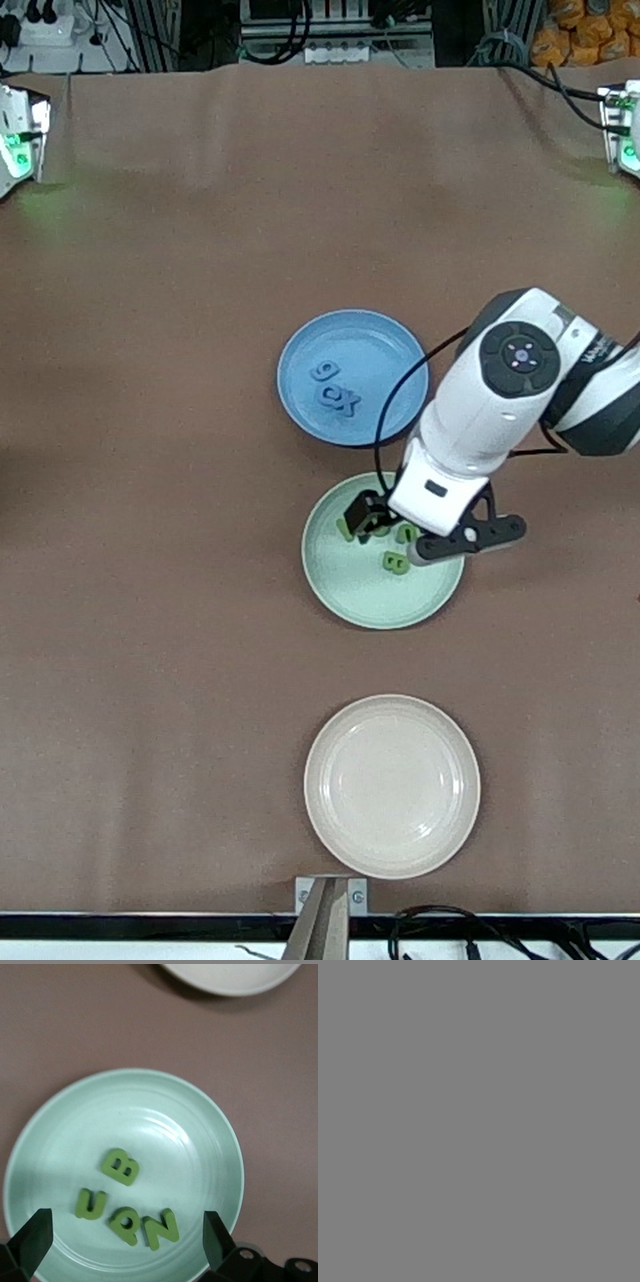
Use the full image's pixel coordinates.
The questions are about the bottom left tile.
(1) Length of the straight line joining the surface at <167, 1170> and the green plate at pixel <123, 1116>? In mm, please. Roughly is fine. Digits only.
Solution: 64
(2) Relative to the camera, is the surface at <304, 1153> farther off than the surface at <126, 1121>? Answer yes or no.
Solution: yes
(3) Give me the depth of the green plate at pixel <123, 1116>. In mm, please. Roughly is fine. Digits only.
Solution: 219
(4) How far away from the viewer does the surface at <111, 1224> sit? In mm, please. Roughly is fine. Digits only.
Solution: 217
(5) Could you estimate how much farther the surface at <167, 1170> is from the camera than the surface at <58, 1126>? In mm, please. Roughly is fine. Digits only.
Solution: 37
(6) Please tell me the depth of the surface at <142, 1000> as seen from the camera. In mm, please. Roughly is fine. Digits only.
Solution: 224
